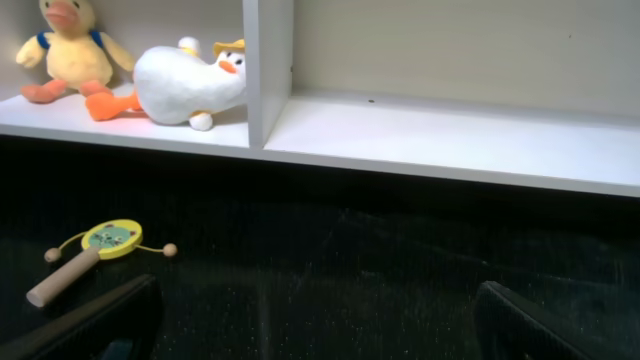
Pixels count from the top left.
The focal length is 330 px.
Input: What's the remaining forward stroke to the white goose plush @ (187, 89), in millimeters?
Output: ~251mm.
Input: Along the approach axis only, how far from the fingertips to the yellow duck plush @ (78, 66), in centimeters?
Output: ~32.1cm.
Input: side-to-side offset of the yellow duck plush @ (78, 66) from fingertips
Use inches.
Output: 11.3in left.
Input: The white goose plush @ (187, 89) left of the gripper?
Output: Yes.
